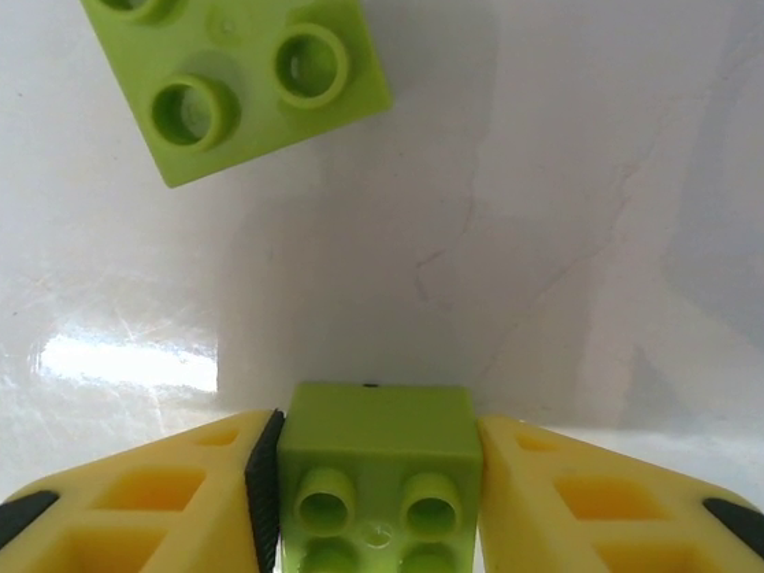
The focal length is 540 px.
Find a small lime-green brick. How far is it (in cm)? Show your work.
Position in the image: (377, 465)
Endpoints: (278, 477), (481, 477)
Apparent span = 481 - 278 = 203 px
True span ≈ 3.1 cm
Depth = focal length * true span / apparent span = 540 * 3.1 / 203 = 8.2 cm
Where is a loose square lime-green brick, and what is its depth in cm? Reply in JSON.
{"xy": [225, 39], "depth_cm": 6.4}
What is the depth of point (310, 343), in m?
0.097
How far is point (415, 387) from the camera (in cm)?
9.8
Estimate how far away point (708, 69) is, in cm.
8.1
